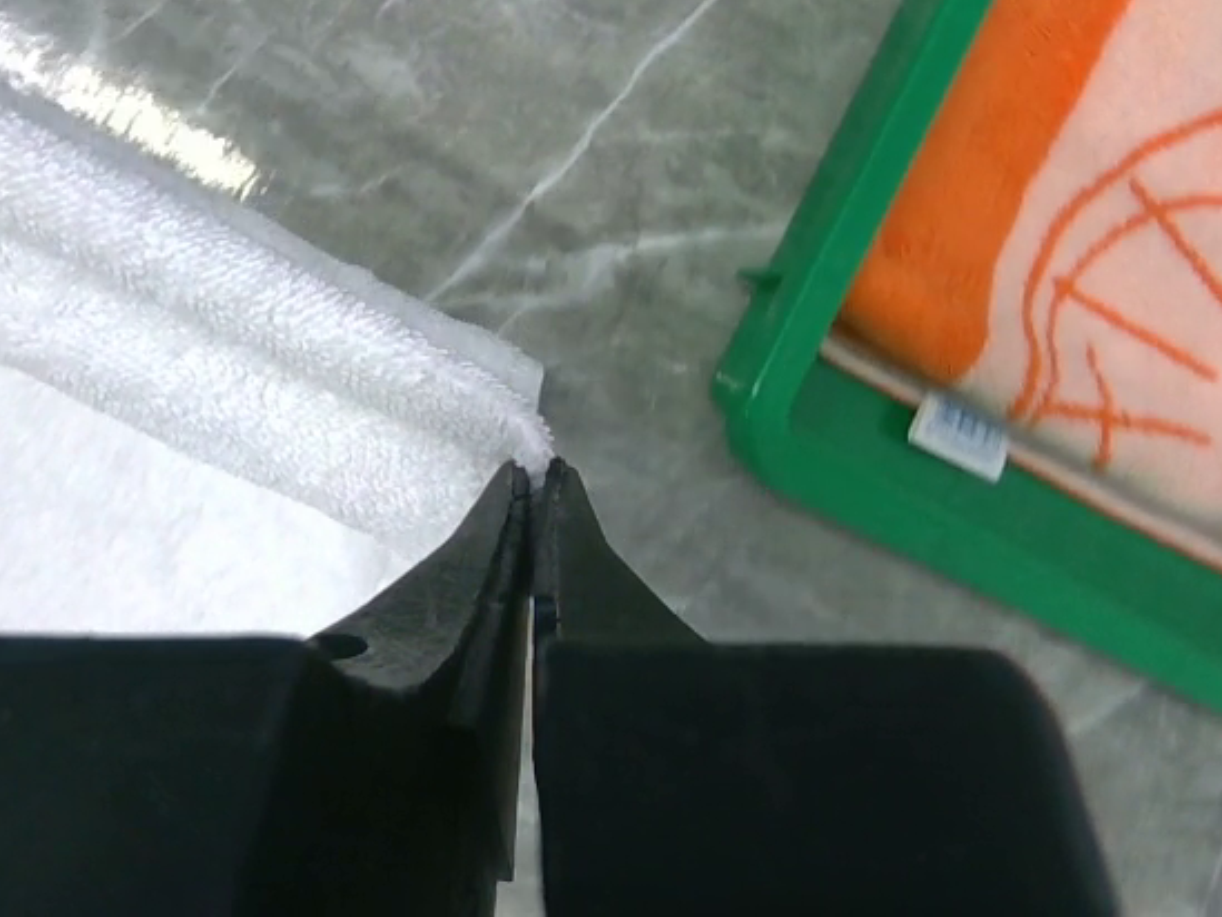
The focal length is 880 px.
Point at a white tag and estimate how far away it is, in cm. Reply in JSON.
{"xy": [956, 432], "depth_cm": 26.5}
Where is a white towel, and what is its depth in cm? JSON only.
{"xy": [130, 321], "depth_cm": 18.7}
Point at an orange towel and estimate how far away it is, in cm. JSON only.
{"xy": [1065, 270], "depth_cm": 25.4}
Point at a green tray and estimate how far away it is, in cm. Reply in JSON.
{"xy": [866, 488], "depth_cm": 22.0}
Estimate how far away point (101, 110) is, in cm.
21.9
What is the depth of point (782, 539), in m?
0.270
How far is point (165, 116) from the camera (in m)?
0.222
